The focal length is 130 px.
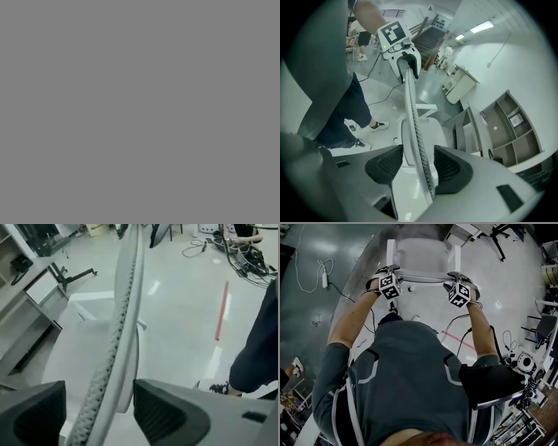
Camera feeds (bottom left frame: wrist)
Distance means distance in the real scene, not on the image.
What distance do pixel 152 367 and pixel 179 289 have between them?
80.6 centimetres

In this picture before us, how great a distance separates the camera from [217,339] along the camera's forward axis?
1003 millimetres

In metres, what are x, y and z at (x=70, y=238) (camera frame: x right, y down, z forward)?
(-1.807, -2.770, 2.797)

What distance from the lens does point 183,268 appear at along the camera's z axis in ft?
4.710

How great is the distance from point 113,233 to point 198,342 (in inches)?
108.90

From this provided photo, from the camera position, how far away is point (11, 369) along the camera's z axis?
2.520ft

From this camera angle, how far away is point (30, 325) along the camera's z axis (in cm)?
94.1

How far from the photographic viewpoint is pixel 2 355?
2.599 ft

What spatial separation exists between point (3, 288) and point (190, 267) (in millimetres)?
1847

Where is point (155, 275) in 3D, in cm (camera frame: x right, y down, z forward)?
(20.8, -66.7, 144.4)

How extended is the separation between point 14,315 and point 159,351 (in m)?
1.243

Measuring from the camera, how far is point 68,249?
2.370 meters

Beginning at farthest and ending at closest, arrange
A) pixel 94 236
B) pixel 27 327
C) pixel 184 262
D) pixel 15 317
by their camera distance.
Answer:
1. pixel 94 236
2. pixel 184 262
3. pixel 27 327
4. pixel 15 317

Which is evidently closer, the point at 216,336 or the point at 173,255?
the point at 216,336

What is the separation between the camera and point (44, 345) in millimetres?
1186

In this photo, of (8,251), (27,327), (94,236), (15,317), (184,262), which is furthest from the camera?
(94,236)

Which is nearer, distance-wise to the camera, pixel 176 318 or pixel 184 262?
pixel 176 318

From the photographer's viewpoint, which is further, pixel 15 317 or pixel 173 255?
pixel 173 255

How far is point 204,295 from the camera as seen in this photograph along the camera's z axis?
1211 mm

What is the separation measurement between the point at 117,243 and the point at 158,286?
150.8 cm

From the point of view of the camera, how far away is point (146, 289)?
1.354 meters

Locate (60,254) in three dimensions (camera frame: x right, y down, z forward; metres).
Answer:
(-1.716, -1.875, 2.315)

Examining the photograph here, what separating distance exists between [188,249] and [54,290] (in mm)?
1774
